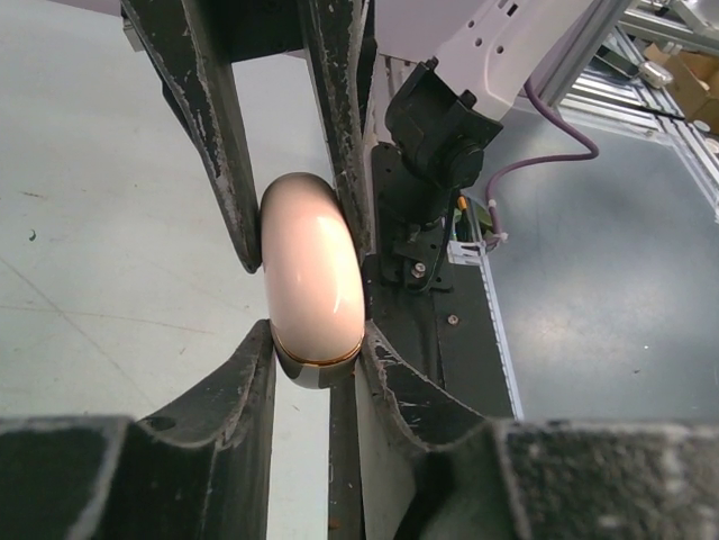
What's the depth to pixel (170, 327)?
36.2 centimetres
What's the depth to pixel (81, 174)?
42.4 centimetres
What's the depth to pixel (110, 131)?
46.6 centimetres
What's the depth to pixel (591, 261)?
54.8 centimetres
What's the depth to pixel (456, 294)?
45.9 centimetres
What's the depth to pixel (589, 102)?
79.4 centimetres
